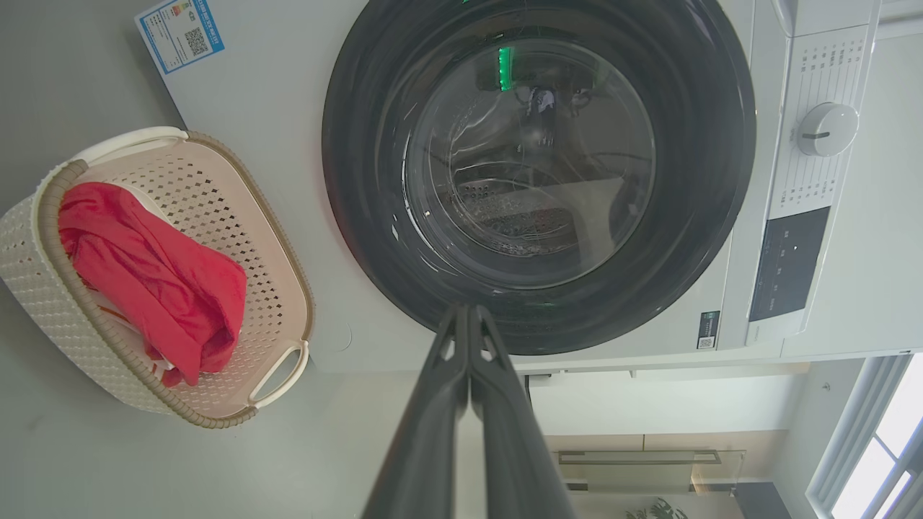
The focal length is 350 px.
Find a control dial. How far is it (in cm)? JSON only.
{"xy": [828, 129], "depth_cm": 36.1}
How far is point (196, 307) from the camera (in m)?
0.382
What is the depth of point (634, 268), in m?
0.438
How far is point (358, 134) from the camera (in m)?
0.421
